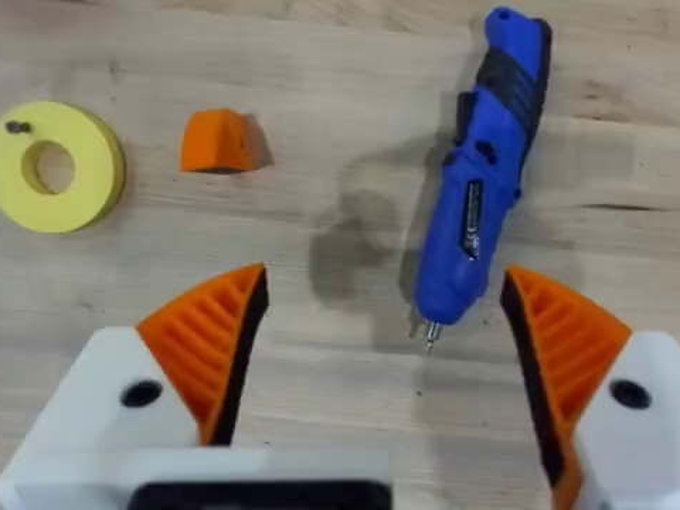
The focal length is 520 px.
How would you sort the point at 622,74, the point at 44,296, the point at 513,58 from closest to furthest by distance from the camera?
the point at 513,58
the point at 622,74
the point at 44,296

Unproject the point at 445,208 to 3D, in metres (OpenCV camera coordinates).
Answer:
(0.067, -0.029, 0.326)

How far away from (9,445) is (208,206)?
0.239 m

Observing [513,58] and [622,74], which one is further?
[622,74]

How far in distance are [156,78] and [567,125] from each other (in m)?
0.286

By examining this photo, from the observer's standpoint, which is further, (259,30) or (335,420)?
(335,420)

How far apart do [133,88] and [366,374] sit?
0.854 ft

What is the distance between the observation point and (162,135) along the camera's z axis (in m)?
0.369

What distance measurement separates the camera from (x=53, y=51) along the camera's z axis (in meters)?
0.366

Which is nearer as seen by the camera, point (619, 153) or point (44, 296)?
point (619, 153)

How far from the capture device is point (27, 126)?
35.6 centimetres

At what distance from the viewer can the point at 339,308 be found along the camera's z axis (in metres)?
0.377

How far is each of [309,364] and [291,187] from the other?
13.0cm

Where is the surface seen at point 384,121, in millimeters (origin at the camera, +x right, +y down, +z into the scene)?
(31, -93, 357)

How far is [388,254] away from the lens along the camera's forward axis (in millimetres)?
369

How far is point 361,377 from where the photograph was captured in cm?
38.3

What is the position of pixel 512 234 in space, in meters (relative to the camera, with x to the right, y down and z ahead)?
(0.122, -0.015, 0.361)

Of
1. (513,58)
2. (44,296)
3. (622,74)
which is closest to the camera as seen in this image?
(513,58)

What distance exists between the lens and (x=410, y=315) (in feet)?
1.227

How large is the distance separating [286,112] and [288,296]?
13.0cm

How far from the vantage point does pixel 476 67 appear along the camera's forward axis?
348mm

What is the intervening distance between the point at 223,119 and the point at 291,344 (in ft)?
0.547

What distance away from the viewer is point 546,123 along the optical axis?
0.349 metres
